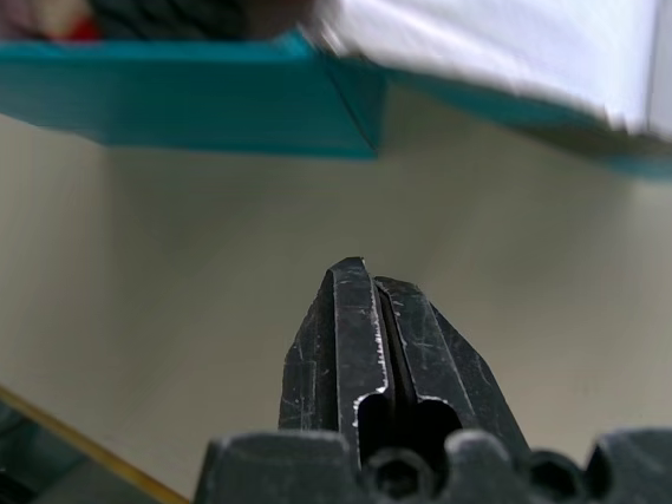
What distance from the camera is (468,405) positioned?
61 mm

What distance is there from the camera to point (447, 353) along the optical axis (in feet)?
0.224

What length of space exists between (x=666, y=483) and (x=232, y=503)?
44mm

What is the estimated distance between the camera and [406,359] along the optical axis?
0.066 meters

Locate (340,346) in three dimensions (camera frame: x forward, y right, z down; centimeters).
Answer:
(6.6, 0.1, 1.4)

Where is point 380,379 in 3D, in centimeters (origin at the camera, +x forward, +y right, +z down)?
(6.1, 0.6, 1.7)

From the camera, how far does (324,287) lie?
83 mm

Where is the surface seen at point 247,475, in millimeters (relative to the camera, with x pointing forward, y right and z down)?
(46, -9, 22)

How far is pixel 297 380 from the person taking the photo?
0.221 ft

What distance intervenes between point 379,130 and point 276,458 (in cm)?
12.5

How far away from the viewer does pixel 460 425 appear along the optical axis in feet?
0.192

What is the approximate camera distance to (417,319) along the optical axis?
0.074m

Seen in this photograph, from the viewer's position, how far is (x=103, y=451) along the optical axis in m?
0.204

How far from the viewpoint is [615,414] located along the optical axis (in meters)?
0.136

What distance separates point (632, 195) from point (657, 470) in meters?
0.111
